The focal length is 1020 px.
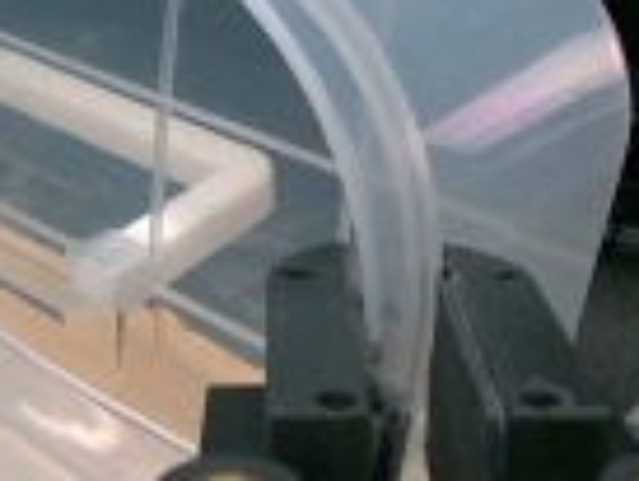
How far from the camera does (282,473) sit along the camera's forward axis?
72 millimetres

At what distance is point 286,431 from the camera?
78mm

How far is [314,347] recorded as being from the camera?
0.089m

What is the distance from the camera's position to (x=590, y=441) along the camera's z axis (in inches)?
3.04
